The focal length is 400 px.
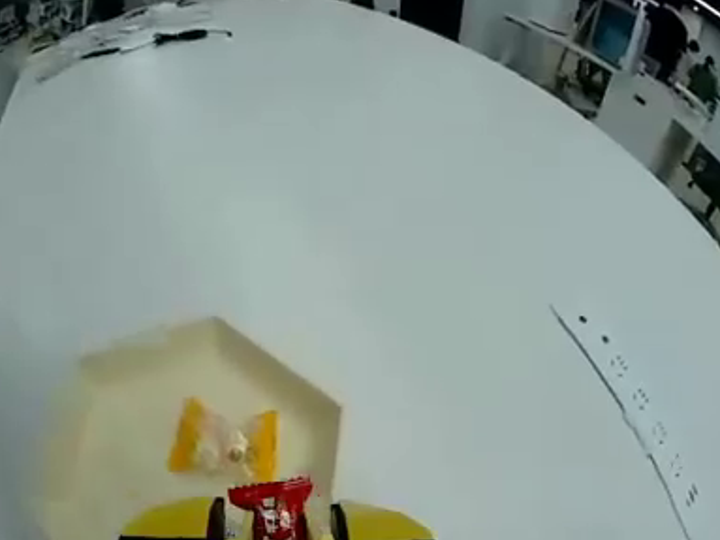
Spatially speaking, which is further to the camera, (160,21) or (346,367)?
(160,21)

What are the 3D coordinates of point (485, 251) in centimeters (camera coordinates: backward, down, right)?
(-41.3, -2.3, 13.6)

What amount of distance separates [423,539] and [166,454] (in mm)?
219

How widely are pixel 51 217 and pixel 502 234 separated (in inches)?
21.02

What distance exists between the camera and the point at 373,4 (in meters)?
2.776

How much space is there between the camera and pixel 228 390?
265mm

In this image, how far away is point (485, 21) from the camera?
2.185 meters

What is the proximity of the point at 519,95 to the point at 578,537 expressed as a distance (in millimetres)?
838

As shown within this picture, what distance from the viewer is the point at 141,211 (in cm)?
38.9

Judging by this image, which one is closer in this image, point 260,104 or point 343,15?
point 260,104

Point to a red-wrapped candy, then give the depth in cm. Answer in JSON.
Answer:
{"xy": [273, 535], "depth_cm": 10.6}

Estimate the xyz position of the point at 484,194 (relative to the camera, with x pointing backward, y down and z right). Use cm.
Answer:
(-48.4, -9.7, 15.9)

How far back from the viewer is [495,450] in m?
0.270

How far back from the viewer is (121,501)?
0.196 m

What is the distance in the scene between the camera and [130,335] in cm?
28.8

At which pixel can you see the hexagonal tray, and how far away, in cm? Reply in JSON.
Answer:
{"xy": [109, 429], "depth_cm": 22.8}

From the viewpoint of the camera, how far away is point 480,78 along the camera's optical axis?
2.676ft

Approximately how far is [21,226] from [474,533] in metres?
0.572

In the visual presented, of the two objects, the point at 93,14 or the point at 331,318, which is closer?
the point at 331,318
